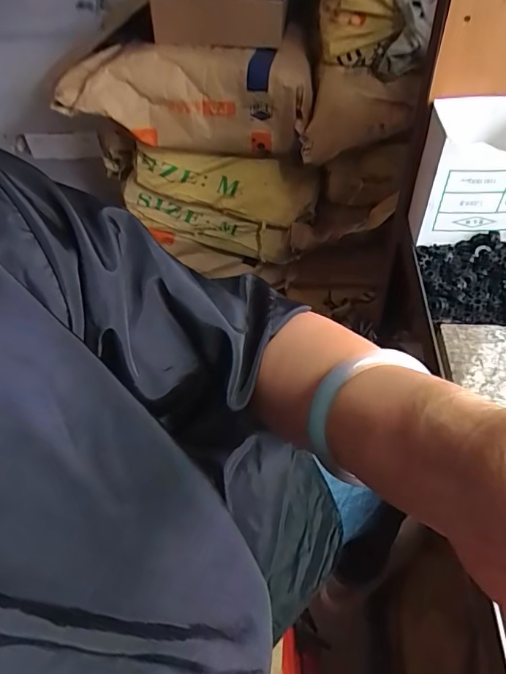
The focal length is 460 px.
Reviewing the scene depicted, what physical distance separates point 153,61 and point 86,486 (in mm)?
936

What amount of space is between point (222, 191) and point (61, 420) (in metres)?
0.983

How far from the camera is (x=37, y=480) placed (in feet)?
0.667

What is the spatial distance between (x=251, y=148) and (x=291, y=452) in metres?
0.738

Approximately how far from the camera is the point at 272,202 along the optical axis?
1119mm

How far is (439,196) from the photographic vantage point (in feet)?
1.716

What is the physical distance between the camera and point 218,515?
0.314 metres

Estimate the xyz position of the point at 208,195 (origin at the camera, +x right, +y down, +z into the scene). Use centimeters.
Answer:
(-11.1, -35.0, 112.7)

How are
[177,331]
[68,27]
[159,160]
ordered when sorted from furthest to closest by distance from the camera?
1. [68,27]
2. [159,160]
3. [177,331]

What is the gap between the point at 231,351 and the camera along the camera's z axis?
26.1 cm

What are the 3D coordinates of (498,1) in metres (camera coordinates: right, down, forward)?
(0.239, -0.328, 0.444)

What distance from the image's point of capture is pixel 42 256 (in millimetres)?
209

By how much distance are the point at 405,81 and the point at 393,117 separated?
0.084m

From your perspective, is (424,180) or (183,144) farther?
(183,144)

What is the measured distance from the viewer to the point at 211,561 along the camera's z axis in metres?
0.302

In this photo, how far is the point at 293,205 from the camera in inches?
43.91

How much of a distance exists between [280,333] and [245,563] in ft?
0.621

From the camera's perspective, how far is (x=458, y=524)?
0.148 metres

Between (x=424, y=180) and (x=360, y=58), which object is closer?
(x=424, y=180)

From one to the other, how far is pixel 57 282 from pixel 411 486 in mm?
177

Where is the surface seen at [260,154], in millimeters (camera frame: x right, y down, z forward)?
(17, -415, 1034)

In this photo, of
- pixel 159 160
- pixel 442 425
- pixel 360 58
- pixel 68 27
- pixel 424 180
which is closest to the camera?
pixel 442 425

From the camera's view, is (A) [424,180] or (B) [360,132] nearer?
(A) [424,180]
